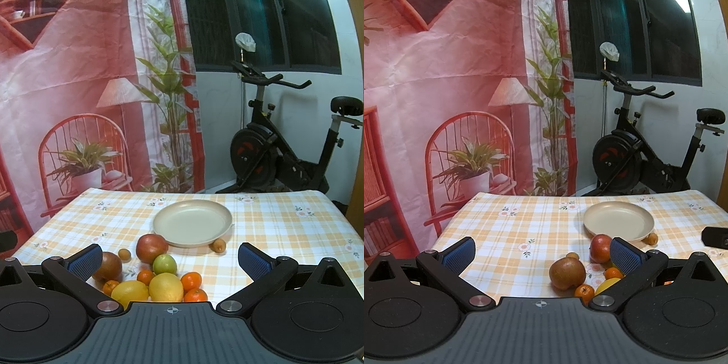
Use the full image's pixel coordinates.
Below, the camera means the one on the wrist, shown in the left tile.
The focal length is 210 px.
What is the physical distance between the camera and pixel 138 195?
2.377 ft

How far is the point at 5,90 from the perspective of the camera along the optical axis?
507 mm

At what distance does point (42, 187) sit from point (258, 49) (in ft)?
6.515

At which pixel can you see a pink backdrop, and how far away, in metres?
[68,84], 0.680 metres

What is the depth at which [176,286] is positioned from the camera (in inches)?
11.55

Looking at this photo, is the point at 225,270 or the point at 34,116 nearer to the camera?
the point at 225,270

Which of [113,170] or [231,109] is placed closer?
[113,170]

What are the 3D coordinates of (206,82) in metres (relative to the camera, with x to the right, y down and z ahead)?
(0.199, -0.793, 1.516)

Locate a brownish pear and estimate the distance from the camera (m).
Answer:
(109, 266), 0.346 m

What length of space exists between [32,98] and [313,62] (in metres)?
1.759

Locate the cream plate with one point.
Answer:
[192, 223]

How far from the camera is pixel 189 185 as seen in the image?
1.272 metres

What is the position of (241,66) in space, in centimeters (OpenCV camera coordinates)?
(42.4, -80.8, 126.6)

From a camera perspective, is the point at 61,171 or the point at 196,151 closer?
the point at 61,171

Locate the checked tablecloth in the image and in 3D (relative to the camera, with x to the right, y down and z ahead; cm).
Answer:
[278, 224], at (24.7, 10.4, 48.6)

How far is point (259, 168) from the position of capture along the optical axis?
1482 millimetres

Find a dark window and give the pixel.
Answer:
(264,33)

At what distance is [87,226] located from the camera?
0.557 metres

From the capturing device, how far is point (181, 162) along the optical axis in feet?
3.909

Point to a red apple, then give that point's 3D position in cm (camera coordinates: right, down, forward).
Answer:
[151,248], at (-5.9, 12.9, 39.0)

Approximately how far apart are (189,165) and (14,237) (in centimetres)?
111.1

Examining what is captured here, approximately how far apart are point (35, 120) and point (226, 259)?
0.796 metres

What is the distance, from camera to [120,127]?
2.946 feet
